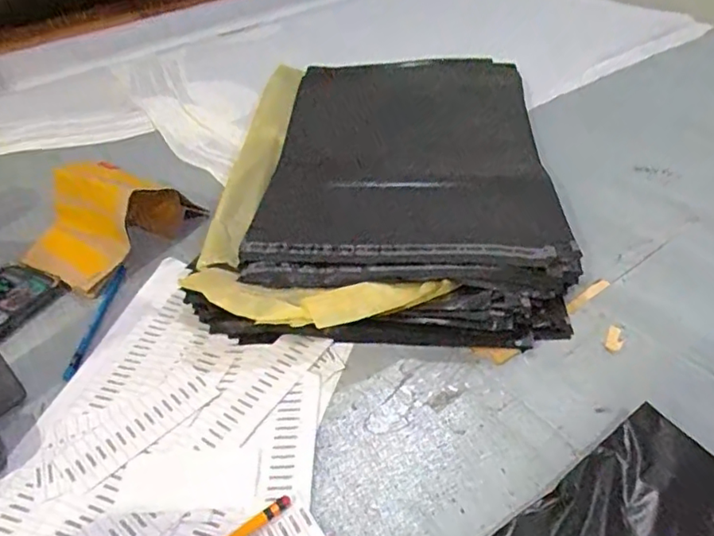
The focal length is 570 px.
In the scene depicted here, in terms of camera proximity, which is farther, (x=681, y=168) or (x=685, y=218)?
(x=681, y=168)

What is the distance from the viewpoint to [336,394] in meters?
0.443

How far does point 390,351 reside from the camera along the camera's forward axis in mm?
469

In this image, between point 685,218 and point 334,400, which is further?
point 685,218

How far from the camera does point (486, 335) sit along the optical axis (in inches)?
18.10

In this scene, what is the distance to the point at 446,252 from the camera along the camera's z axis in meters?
0.502

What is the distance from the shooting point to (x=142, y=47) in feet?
3.712

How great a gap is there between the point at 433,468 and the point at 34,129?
2.642 feet

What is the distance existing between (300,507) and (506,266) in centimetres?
25.6

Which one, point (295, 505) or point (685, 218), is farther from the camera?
point (685, 218)

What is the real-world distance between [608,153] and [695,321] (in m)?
0.269

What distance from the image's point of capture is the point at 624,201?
605mm

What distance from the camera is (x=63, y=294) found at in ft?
1.820

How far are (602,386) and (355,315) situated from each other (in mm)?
194

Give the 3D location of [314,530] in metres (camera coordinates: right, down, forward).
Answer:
(-0.027, 0.164, 0.358)

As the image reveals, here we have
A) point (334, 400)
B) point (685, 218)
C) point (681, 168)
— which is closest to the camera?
point (334, 400)

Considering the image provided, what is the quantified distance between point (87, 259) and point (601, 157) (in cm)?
58.1

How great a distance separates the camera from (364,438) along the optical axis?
408 millimetres

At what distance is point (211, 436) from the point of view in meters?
0.419

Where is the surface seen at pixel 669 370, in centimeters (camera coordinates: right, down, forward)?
(24.0, 7.8, 43.7)

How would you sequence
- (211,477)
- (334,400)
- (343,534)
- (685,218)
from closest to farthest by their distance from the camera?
(343,534)
(211,477)
(334,400)
(685,218)

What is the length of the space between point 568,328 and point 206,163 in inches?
19.97

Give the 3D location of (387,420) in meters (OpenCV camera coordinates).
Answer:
(0.022, 0.112, 0.419)
